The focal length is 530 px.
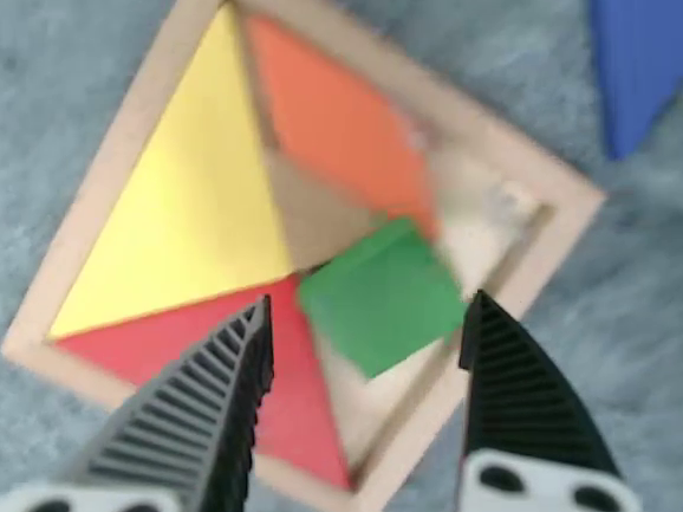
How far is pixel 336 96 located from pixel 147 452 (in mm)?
94

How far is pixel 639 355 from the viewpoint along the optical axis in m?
0.170

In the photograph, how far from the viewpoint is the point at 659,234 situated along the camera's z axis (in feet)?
0.526

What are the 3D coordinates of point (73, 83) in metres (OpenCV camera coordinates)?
(-0.071, -0.046, 0.139)

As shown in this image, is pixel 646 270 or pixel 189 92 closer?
pixel 189 92

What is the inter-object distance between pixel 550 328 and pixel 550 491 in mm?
100

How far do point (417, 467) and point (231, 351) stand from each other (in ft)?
0.317

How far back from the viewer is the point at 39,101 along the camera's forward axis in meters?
0.140

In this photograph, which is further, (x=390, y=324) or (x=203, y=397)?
(x=390, y=324)

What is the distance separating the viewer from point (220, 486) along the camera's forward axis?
0.081 m

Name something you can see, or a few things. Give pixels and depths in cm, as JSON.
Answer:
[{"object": "wooden tray", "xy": [116, 168], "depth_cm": 13.5}, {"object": "yellow triangle", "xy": [183, 198], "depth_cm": 13.9}, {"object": "green square", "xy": [381, 293], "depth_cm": 14.3}]

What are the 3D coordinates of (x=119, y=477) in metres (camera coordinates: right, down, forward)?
(-0.031, 0.031, 0.076)

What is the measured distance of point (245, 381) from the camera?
3.95 inches

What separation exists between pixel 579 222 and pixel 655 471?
0.095m

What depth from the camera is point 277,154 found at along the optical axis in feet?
0.454

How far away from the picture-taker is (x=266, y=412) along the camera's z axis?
158mm

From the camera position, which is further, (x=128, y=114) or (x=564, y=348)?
(x=564, y=348)

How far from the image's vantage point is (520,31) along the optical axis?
14.3cm
